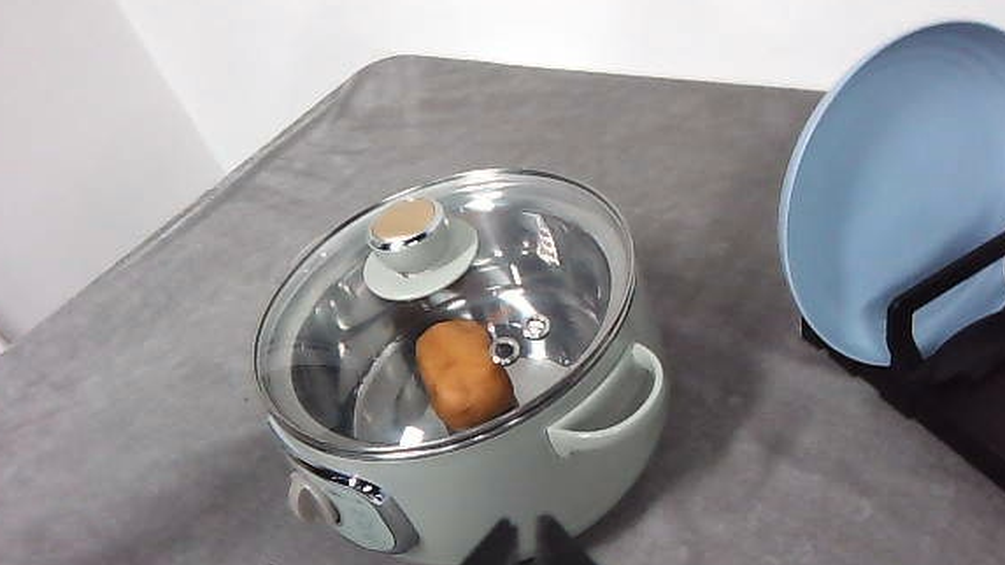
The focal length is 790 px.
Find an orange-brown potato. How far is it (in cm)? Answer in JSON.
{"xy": [467, 386], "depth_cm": 48.0}
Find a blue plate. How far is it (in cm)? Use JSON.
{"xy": [932, 150], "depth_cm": 48.2}
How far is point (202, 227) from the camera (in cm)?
89.2
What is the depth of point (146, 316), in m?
0.799
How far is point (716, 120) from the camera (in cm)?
76.7
